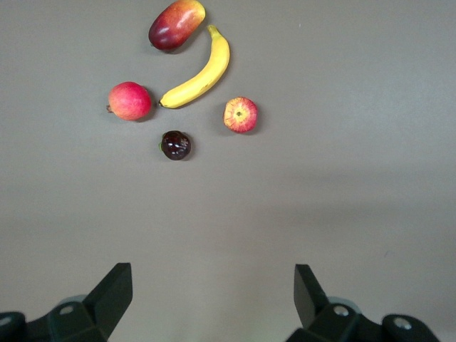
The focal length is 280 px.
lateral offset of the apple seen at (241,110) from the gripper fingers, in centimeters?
Lining my fingers up with the apple seen at (241,110) takes a sideways move of 3.0 cm right.
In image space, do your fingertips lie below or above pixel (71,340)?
The fingertips appear above pixel (71,340) in the photo.
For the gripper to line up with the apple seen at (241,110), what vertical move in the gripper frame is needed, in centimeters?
In tool coordinates, the vertical delta from the gripper's pointing axis to the apple seen at (241,110) is 15.0 cm up.
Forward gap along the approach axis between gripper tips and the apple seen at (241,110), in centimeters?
Depth-wise, along the approach, the apple seen at (241,110) lies in front of the fingers by 37.5 cm.
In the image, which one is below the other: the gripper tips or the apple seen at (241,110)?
The gripper tips appear below the apple seen at (241,110) in the image.
